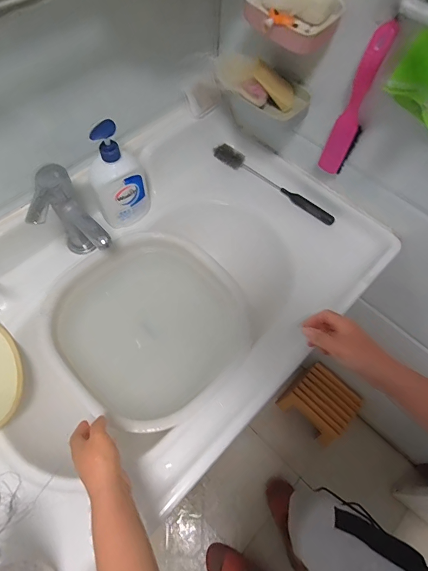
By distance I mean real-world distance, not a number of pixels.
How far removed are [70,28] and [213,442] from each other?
0.63 m

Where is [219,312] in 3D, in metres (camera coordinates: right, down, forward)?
(0.009, 0.048, 0.641)

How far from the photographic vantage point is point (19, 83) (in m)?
0.49

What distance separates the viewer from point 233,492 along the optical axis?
1122 millimetres

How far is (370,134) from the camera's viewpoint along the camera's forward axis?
555mm

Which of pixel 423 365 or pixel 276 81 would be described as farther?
pixel 423 365

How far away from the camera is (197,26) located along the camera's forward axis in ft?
2.00

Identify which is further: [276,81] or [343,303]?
[343,303]

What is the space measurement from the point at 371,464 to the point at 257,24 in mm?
1192

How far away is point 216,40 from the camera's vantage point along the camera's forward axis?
65.8 cm

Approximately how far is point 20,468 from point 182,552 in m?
0.79

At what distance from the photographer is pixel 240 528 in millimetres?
1082

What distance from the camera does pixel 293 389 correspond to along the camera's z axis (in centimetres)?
113.3

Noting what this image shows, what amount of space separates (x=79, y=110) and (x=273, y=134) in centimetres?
35.6

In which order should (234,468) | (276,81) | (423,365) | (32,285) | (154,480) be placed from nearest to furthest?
(154,480)
(276,81)
(32,285)
(423,365)
(234,468)

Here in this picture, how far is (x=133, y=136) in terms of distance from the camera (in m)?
0.65

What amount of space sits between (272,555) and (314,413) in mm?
426

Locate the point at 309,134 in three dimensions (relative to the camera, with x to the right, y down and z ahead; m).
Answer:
(0.174, -0.275, 0.653)

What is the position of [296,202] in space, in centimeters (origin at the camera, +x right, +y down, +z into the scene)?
(16.1, -16.3, 70.3)

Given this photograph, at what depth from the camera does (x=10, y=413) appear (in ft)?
1.66

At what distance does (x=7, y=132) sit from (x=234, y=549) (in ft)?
3.85

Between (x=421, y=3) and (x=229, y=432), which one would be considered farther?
(x=229, y=432)

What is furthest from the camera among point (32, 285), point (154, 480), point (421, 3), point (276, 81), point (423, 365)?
point (423, 365)
